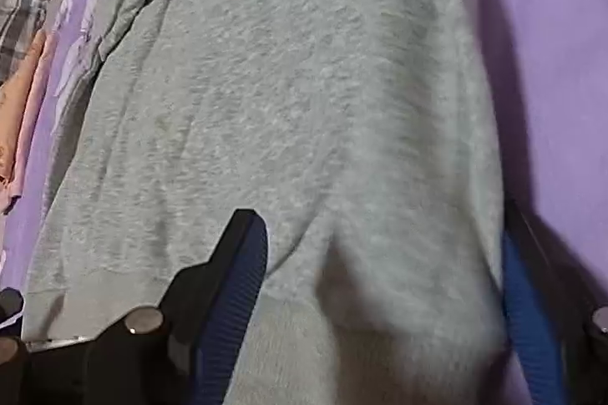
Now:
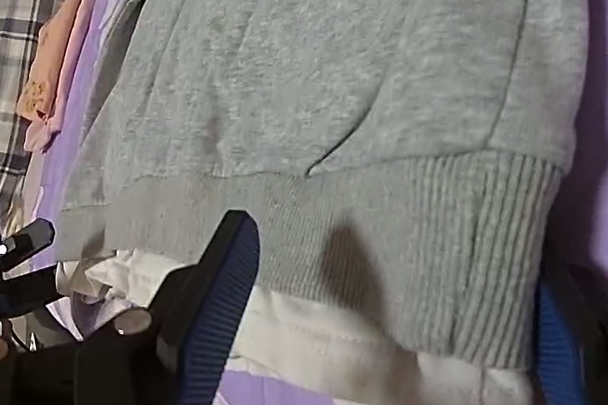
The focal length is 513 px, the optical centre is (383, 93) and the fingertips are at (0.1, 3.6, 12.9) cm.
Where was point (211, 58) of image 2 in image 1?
[157, 159]
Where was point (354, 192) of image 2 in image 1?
[299, 330]
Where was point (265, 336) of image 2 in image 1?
out of view
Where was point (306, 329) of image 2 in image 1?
out of view
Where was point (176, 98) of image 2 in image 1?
[127, 193]
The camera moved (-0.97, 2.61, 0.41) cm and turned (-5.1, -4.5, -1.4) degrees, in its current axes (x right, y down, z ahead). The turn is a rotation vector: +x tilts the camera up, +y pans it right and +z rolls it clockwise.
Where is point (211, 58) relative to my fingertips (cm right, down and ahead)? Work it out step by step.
In image 1: (157, 159)
Lens distortion: too large to triangulate
Estimated depth: about 24.6 cm
Right of the camera: about -8.6 cm
Down from the camera: about -1.8 cm
From the fingertips = (right, down, depth) - fingertips = (-8.6, -1.8, 24.6) - (0.1, 3.6, 12.9) = (-8.7, -5.4, 11.7) cm
Between the fingers? no
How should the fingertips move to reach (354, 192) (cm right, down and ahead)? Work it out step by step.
In image 1: (299, 330)
Lens distortion: too large to triangulate
Estimated depth: about 13.9 cm
Right of the camera = (x - centre x) * depth / focal length = (354 - 383) * 13.9 / 513 = -0.8 cm
Down from the camera = (y - centre y) * depth / focal length = (192 - 93) * 13.9 / 513 = 2.7 cm
From the fingertips = (right, down, depth) - fingertips = (-0.8, 2.7, 13.9) - (0.1, 3.6, 12.9) = (-0.9, -0.9, 1.0) cm
Between the fingers? maybe
